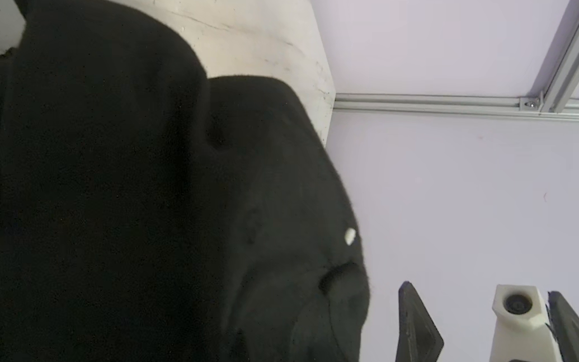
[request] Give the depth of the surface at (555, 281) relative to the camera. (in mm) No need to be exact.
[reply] 731
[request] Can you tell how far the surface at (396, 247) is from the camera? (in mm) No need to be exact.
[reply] 810
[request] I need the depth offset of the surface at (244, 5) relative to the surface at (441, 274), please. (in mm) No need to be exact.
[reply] -369
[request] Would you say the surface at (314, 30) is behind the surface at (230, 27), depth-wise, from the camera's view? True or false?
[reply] True
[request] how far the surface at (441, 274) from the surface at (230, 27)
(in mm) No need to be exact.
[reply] 599
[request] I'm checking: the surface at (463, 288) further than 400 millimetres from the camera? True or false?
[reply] True
